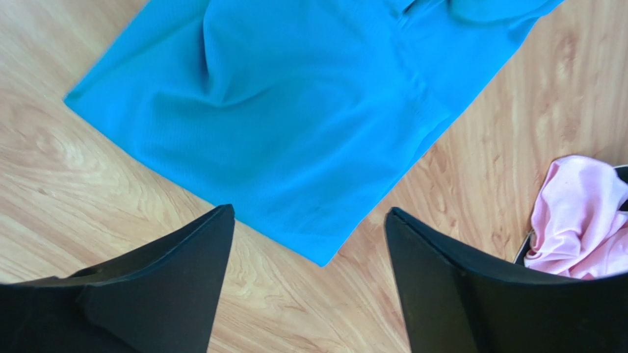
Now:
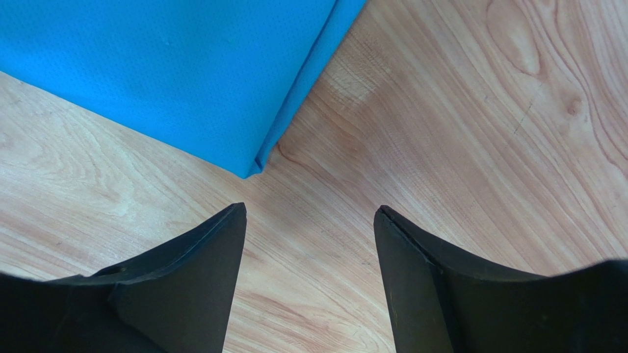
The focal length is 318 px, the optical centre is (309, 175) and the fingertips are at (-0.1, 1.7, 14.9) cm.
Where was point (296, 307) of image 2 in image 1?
[315, 340]
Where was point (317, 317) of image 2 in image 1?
[324, 345]
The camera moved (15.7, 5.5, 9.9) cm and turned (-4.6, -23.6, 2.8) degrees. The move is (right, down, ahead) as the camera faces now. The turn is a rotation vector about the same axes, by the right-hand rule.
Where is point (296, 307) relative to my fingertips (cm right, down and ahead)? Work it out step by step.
Match in image 1: (315, 340)
Lens distortion: small
Corrected for the turn = (315, 340) rotated by (4.6, 23.6, -2.8) degrees = (460, 320)
Shift in x = 460 - 296 = 164 px
Pixels from centre = 460 - 309 = 151 px
Depth = (focal length * move right - pixels from centre * move ahead) / shift = (318 * 15.7 - 151 * 9.9) / 164 = (4992.6 - 1494.9) / 164 = 3497.7 / 164 = 21.3 cm
Right of the camera = (x - centre x) * depth / focal length = (296 - 309) * 21.3 / 318 = -0.9 cm
Down from the camera = (y - centre y) * depth / focal length = (307 - 175) * 21.3 / 318 = 8.8 cm
From the fingertips = (right, down, depth) - fingertips = (-0.9, 8.8, 21.3) - (-0.1, 1.7, 14.9) = (-0.8, 7.1, 6.4) cm
Would the fingertips close on that exact spot? no
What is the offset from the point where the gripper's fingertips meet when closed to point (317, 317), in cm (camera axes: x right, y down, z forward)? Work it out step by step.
Match in image 1: (324, 345)
Lens distortion: small
Corrected for the turn = (324, 345) rotated by (4.6, 23.6, -2.8) degrees = (471, 326)
Shift in x = 471 - 317 = 154 px
Pixels from centre = 471 - 309 = 162 px
Depth = (focal length * move right - pixels from centre * move ahead) / shift = (318 * 15.7 - 162 * 9.9) / 154 = (4992.6 - 1603.8) / 154 = 3388.8 / 154 = 22.0 cm
Right of the camera = (x - centre x) * depth / focal length = (317 - 309) * 22.0 / 318 = 0.6 cm
Down from the camera = (y - centre y) * depth / focal length = (317 - 175) * 22.0 / 318 = 9.8 cm
From the fingertips = (right, down, depth) - fingertips = (0.6, 9.8, 22.0) - (-0.1, 1.7, 14.9) = (0.7, 8.1, 7.1) cm
Would the fingertips close on that exact spot? no
